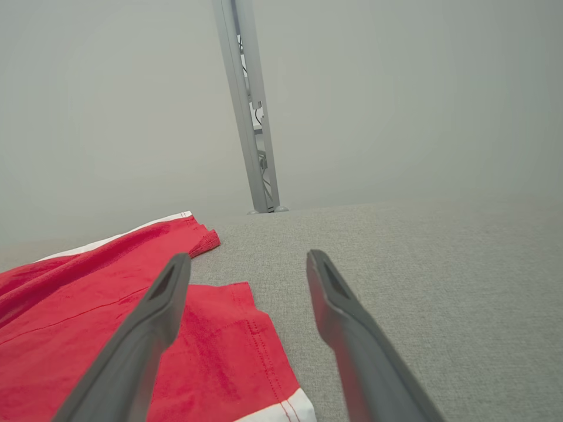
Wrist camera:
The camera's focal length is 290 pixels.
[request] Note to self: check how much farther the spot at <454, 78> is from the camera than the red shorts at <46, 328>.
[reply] 14 inches.
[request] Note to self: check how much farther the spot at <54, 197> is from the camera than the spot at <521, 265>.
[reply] 18 inches.
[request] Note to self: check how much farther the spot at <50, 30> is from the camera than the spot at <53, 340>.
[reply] 14 inches.
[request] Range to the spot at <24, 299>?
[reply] 11 inches.
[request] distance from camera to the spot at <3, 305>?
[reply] 10 inches.
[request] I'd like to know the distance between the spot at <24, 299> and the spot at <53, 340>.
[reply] 3 inches.
